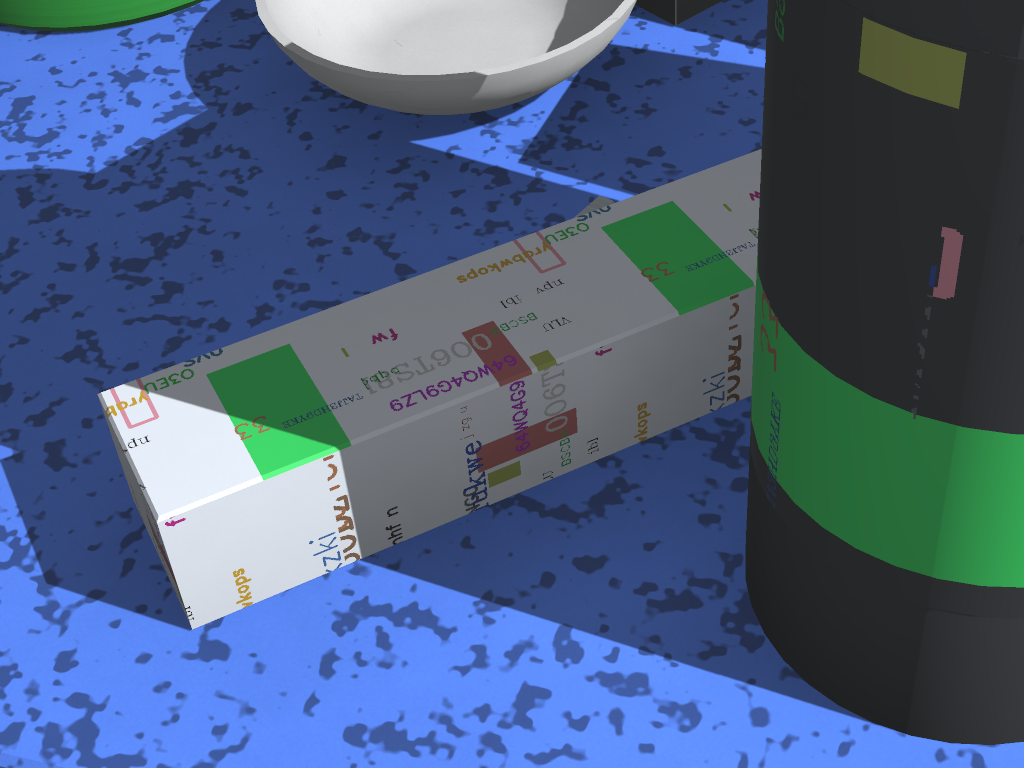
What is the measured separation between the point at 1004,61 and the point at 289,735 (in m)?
0.197

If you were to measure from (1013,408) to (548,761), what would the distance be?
12.1 centimetres

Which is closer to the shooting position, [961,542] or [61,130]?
[961,542]

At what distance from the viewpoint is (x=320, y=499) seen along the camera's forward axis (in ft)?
1.134

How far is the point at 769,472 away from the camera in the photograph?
0.310m

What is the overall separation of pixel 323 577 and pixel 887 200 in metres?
0.170

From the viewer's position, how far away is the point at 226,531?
339mm

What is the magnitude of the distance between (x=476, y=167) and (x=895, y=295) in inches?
9.25

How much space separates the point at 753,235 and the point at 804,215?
121 millimetres

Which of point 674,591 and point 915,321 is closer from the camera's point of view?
point 915,321

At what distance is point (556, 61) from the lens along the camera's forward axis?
1.496 feet

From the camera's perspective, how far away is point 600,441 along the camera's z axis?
1.236ft

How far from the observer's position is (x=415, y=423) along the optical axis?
0.345 meters

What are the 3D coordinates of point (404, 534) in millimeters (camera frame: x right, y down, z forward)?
(-24, 34, 365)

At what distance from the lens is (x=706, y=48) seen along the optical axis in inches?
19.98

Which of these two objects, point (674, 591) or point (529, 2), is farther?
point (529, 2)

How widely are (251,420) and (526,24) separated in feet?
0.719

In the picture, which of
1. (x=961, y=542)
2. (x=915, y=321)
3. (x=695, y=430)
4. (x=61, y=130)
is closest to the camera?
(x=915, y=321)

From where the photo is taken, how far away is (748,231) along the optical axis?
382 mm

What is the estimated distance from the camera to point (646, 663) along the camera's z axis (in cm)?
33.8

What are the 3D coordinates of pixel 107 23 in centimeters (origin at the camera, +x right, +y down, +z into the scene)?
(-13.4, -12.0, 53.7)

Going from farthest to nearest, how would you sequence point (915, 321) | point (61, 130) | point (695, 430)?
point (61, 130) > point (695, 430) > point (915, 321)

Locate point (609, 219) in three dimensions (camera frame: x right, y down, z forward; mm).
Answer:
(23, -39, 389)
